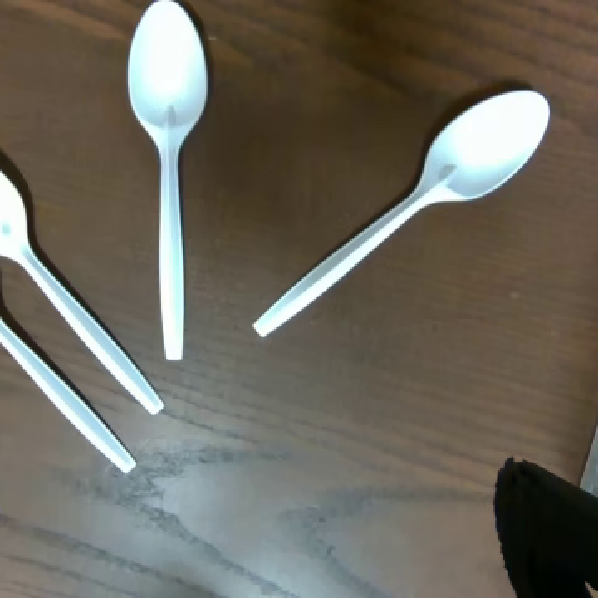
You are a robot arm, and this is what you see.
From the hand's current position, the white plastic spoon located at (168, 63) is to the left.
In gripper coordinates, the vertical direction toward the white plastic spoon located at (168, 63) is up.
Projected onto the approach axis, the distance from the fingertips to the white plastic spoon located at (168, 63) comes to 20.4 centimeters.
